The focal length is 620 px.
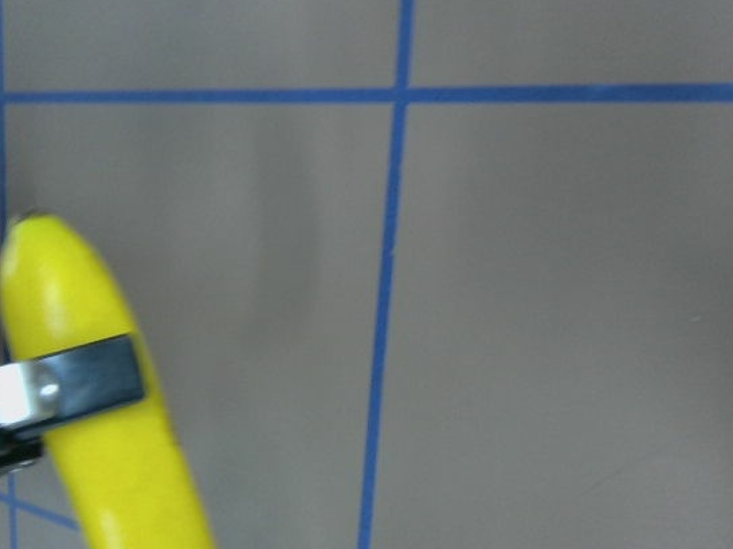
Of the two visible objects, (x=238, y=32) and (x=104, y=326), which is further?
(x=238, y=32)

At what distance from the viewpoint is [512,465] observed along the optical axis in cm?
41.1

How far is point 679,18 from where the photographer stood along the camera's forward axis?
344 millimetres

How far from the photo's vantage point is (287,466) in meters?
0.49

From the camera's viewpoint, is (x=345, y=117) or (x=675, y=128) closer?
(x=675, y=128)

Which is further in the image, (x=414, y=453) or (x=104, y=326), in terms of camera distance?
(x=414, y=453)

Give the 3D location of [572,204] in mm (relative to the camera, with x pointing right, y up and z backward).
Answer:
(126, 42, -378)

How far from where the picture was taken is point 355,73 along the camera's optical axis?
1.404 feet

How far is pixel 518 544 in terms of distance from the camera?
0.41 m

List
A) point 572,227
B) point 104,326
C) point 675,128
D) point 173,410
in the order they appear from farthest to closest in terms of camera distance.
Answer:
point 173,410 > point 572,227 > point 675,128 > point 104,326

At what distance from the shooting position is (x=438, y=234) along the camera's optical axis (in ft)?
1.36

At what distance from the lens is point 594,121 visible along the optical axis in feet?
1.21

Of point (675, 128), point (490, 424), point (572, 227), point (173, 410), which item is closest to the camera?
point (675, 128)

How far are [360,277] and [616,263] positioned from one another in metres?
0.17

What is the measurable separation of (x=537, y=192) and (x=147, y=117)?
0.32 m

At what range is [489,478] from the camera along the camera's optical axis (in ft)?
1.38

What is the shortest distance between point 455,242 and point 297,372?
0.529ft

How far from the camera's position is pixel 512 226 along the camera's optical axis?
395mm

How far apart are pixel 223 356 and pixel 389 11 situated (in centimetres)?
28.9

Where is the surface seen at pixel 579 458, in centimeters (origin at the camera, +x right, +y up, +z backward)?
(13.6, -11.8, -39.2)

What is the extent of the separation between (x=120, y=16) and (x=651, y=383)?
483mm

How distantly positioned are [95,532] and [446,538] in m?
0.29

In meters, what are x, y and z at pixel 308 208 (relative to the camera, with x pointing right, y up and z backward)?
(-0.043, 0.048, -0.455)
